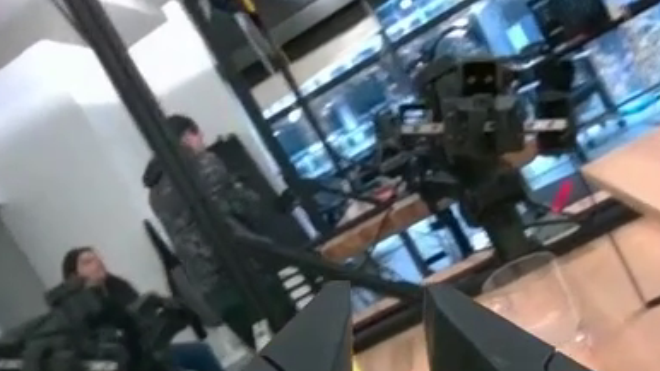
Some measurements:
Prompt: Find the distance between point (x=69, y=129) and point (x=568, y=211). Give it in metres. A rough figure will do.
Response: approx. 3.6 m

Prompt: Find the distance between point (x=16, y=47) and point (x=45, y=212). Give it in metres. A rough figure will do.
Response: approx. 1.1 m

Prompt: Find the distance between point (x=294, y=41) and point (x=334, y=88). Give it in metres. A rough figure will do.
Response: approx. 0.5 m

Prompt: What depth would a depth sensor at the camera report for point (x=171, y=26) (metres)? A rough figure will do.
Response: approx. 4.0 m

Prompt: Work out how much farther point (x=69, y=129) lies from the camera than point (x=568, y=211) does. Give it in metres. A rough figure will do.
Response: approx. 2.9 m

